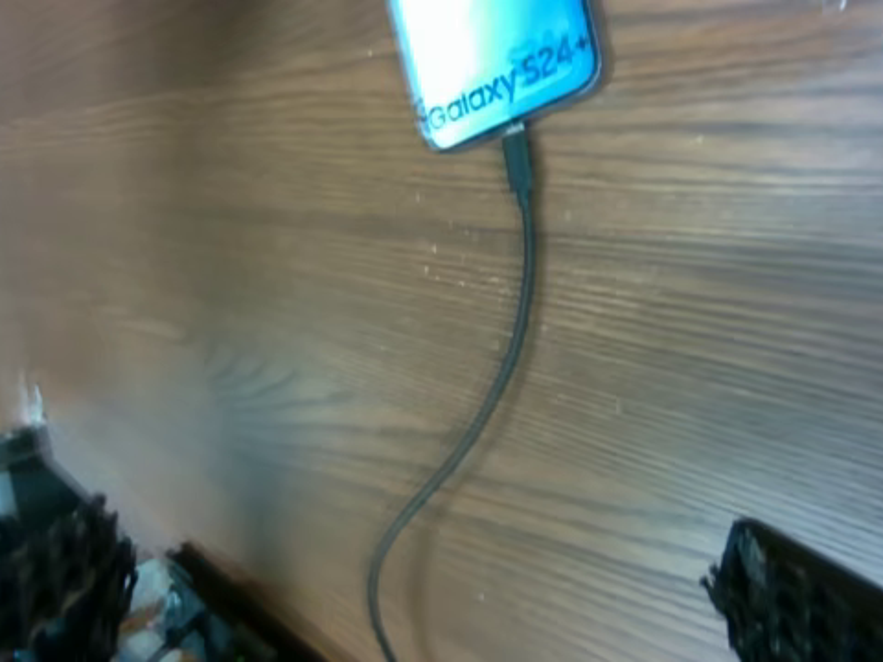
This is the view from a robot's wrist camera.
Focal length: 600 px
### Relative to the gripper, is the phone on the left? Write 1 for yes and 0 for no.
0

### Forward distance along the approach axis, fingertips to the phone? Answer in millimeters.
148 millimetres

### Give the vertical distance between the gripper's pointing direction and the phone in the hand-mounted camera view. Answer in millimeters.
up 70 millimetres

